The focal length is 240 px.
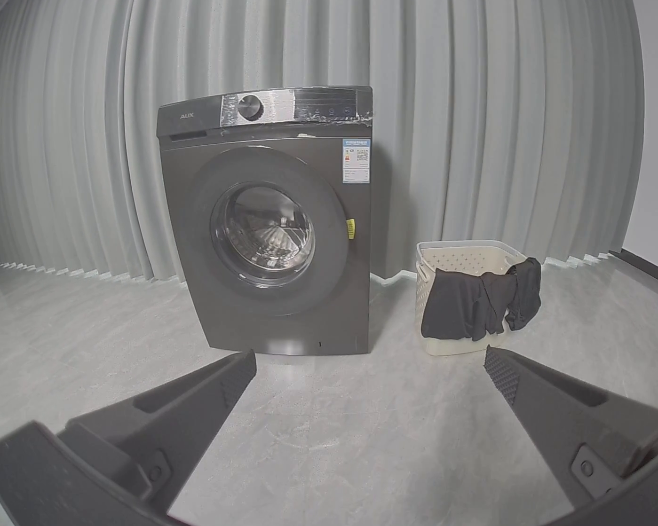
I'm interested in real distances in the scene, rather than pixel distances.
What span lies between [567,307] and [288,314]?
1.31m

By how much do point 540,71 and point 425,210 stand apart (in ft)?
3.37

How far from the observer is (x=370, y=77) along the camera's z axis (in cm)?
92.5

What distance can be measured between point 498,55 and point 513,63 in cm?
8.9

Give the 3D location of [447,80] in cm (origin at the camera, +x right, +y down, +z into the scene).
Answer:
(51.4, -81.8, 83.0)

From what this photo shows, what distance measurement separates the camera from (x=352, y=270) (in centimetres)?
69.3

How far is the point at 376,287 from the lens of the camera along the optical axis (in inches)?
49.89

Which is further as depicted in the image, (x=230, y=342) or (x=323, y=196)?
(x=230, y=342)

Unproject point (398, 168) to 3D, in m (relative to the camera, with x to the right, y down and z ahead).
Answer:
(0.315, -0.439, 1.046)

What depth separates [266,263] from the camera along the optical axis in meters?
0.80

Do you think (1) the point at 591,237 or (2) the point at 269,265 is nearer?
(2) the point at 269,265

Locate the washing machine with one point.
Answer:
(270, 223)

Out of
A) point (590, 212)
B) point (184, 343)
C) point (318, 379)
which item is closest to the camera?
point (318, 379)

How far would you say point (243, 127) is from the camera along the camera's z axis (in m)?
0.54

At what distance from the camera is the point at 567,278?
1.09 metres

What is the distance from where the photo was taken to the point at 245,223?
0.75 metres

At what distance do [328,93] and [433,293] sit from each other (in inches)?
23.90

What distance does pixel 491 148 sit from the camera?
3.284 ft
